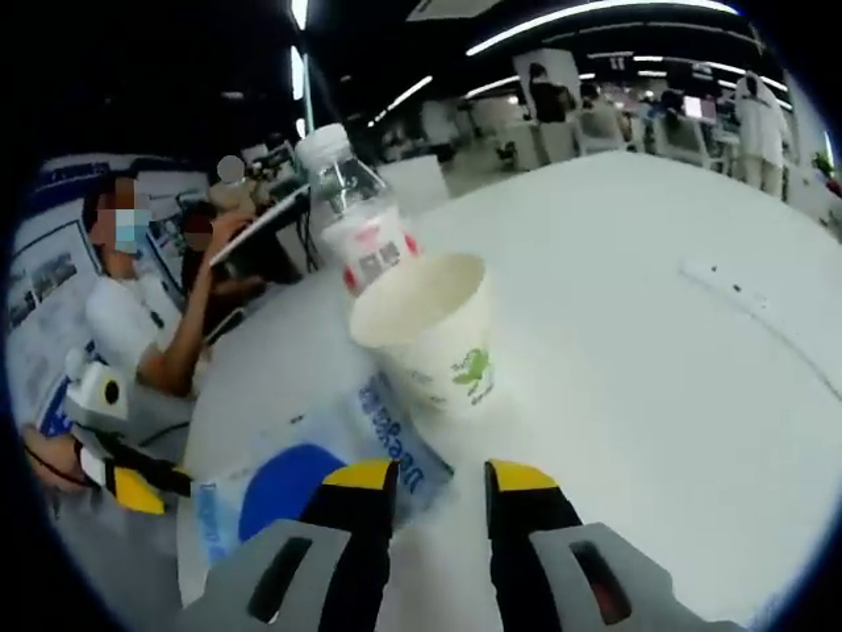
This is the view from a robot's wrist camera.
(1) Toward the thin white strip seen at (478,91), how far does the paper cup seen at (422,316) need to go in each camera direction: left/right, up/down, forward/back?
A. 67.7 cm to the left, 367.6 cm up and 301.2 cm forward
B. 67.7 cm to the right, 367.6 cm down and 301.2 cm forward
C. 67.7 cm to the right, 367.6 cm up and 301.2 cm forward
D. 67.7 cm to the left, 367.6 cm down and 301.2 cm forward
Solution: C
(2) if the fingers only open to 9 cm, is the paper cup narrow enough for them?
A. No
B. Yes
Solution: B
